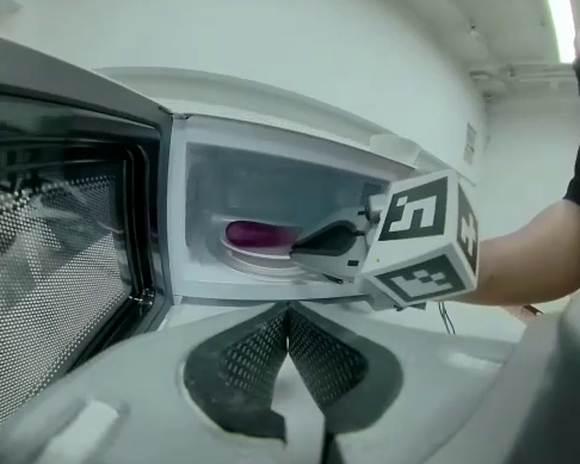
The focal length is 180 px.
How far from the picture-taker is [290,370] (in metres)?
0.187

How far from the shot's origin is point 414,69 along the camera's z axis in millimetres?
1151

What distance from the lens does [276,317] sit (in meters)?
0.092

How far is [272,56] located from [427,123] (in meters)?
1.650

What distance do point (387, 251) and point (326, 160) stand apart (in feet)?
0.471

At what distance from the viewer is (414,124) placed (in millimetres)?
1362

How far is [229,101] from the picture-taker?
101.0 centimetres

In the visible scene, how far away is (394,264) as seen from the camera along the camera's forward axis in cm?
10.4

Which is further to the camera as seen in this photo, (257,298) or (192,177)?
(192,177)

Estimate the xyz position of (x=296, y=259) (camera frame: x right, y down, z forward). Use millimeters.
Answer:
(8, 34, 225)

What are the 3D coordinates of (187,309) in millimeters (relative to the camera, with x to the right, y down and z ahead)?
(-147, 115, 236)

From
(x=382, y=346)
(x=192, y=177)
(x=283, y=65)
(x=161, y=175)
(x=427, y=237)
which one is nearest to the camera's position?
(x=382, y=346)

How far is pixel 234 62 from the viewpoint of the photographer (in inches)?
32.25

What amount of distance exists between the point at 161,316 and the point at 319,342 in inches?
8.18

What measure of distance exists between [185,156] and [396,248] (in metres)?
0.223

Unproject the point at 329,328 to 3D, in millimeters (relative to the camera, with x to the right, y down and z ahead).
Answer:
(18, 44, 77)

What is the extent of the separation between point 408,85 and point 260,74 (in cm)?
139.9

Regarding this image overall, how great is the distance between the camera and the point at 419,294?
4.53 inches

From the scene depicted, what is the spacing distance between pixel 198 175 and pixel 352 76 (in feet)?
4.688

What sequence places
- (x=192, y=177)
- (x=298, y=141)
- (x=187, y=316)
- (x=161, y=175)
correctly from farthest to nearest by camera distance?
(x=192, y=177)
(x=187, y=316)
(x=298, y=141)
(x=161, y=175)

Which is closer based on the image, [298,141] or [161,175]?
[161,175]

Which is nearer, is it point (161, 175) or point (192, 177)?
point (161, 175)

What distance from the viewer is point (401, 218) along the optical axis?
11.9cm
